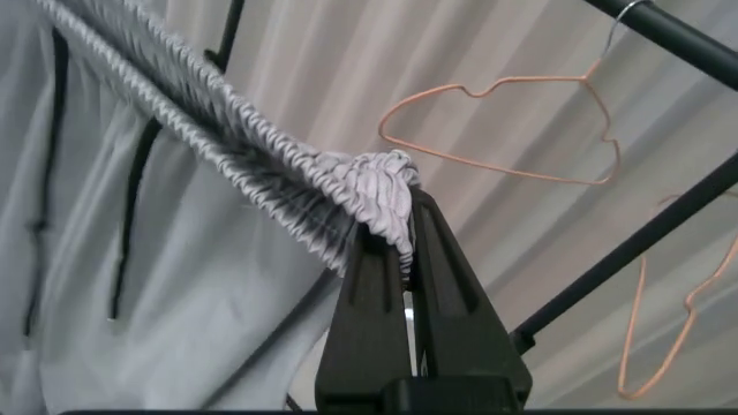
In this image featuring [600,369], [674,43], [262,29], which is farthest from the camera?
[262,29]

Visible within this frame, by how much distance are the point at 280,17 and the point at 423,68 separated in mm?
622

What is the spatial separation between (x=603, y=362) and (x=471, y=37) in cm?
109.2

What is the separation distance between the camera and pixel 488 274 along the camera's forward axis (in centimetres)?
127.8

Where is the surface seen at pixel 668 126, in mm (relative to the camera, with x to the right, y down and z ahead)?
(762, -209, 913)

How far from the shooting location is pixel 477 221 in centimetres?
123.8

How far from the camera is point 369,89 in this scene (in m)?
1.32

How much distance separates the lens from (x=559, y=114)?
1.02 metres

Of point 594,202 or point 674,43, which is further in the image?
point 594,202

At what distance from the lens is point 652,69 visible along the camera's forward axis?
0.90 meters

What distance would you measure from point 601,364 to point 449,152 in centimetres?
83.6

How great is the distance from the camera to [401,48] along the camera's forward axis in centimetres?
120.9

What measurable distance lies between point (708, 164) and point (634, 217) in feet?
0.66

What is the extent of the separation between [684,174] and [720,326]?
1.427 ft

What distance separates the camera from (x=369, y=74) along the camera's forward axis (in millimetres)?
1299

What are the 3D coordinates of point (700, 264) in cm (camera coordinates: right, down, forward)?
(89.9, 14.8, 97.3)

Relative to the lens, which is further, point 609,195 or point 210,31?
point 210,31

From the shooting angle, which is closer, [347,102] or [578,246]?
[578,246]

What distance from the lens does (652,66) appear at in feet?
2.94

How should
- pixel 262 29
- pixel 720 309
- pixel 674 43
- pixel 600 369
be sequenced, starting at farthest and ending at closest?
pixel 262 29 → pixel 600 369 → pixel 720 309 → pixel 674 43

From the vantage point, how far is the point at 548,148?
106.5cm

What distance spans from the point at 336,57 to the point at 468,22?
0.49 meters

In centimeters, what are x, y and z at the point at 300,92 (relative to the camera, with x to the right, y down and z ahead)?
(-25.7, -46.4, 147.6)
